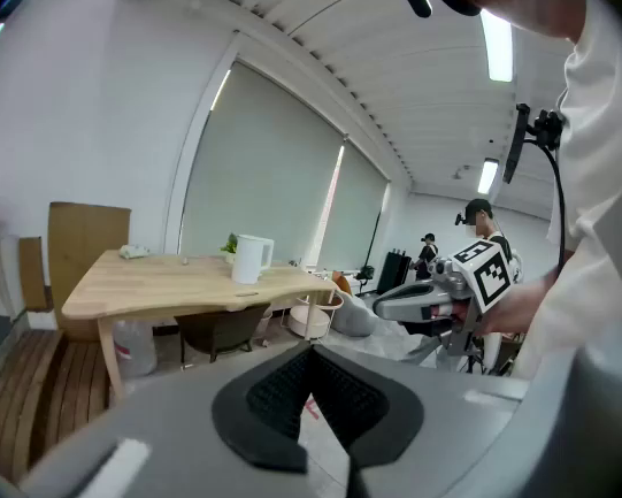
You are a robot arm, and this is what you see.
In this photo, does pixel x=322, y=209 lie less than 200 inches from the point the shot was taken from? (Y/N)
Y

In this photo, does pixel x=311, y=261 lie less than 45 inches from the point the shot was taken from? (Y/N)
N

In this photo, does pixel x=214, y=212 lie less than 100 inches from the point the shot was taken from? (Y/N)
Y

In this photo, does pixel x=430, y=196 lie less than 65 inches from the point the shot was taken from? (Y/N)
N

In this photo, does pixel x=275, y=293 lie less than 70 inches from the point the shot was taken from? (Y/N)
Y

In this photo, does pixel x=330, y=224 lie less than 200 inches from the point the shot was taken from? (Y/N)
Y

